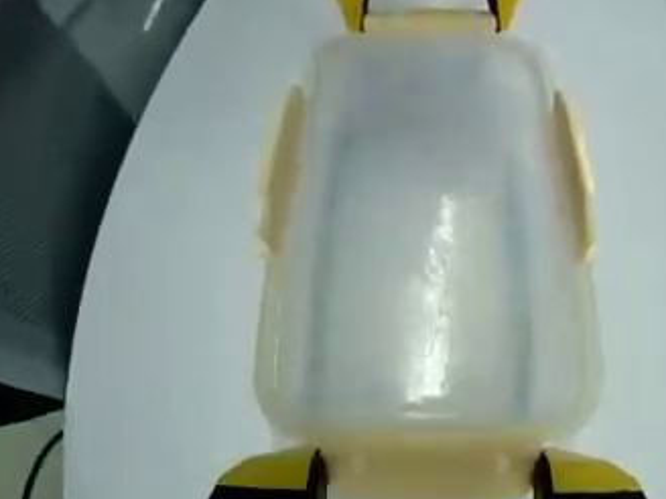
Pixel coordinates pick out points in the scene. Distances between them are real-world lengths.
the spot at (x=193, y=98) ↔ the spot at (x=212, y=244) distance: 5.1 inches.
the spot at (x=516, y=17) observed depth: 11.5 inches.
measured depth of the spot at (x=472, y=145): 7.8 inches.
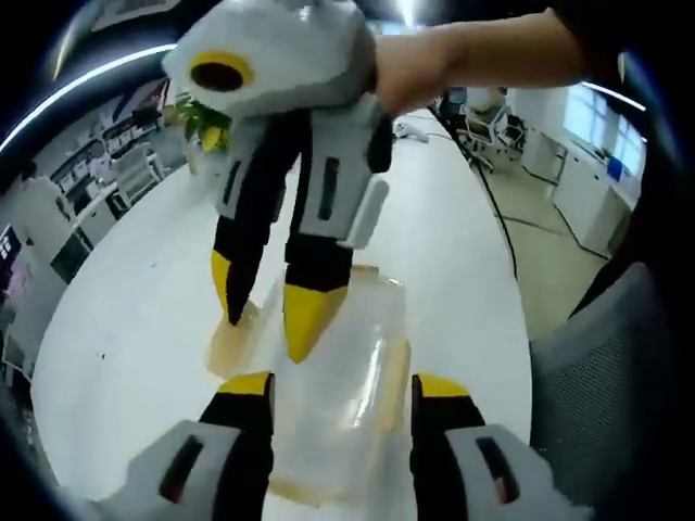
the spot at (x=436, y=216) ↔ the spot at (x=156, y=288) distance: 19.3 inches.
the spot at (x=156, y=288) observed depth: 11.6 inches.
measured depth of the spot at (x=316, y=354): 8.4 inches.
